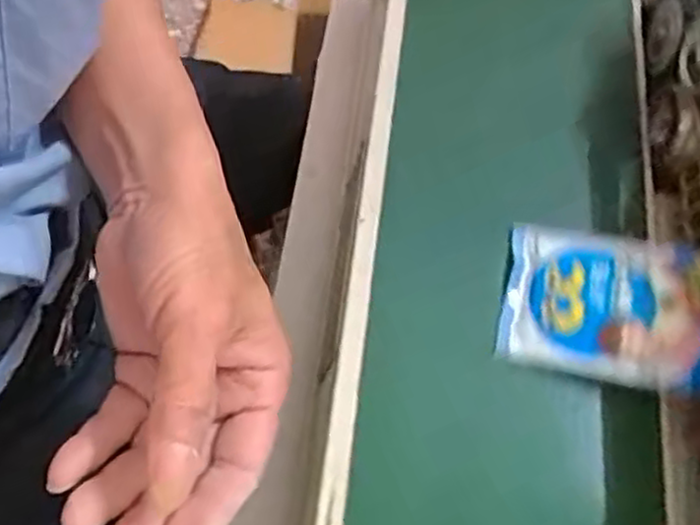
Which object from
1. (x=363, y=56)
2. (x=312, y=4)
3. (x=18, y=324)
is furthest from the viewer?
(x=312, y=4)

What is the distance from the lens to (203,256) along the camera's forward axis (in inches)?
11.34

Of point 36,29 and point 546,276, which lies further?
point 546,276

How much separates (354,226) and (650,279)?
0.469ft

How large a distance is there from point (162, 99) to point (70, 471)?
16.7 centimetres

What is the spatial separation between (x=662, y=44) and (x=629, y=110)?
0.044 metres

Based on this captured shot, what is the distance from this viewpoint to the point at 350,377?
34.9 centimetres

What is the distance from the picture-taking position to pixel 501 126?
49.9 centimetres

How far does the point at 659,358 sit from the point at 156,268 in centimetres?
23.4

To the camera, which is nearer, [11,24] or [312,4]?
[11,24]

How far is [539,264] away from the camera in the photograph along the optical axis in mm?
384

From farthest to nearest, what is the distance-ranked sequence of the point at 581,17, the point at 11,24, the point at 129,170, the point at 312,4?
the point at 312,4 > the point at 581,17 > the point at 129,170 > the point at 11,24

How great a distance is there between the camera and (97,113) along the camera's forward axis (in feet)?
1.108

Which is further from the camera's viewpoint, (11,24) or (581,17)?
(581,17)

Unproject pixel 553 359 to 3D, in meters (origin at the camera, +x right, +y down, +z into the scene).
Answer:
(0.093, 0.044, 0.364)

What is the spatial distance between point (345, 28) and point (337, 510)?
0.400m

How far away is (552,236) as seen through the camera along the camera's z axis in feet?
1.299

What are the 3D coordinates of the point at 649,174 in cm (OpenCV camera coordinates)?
(16.4, -5.0, 43.2)

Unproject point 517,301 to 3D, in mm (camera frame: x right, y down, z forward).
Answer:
(81, 18, 380)

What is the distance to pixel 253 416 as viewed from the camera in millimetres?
303

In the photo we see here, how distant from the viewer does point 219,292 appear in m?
0.286

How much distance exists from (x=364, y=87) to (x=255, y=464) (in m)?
0.315

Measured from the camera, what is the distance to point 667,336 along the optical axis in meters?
0.366
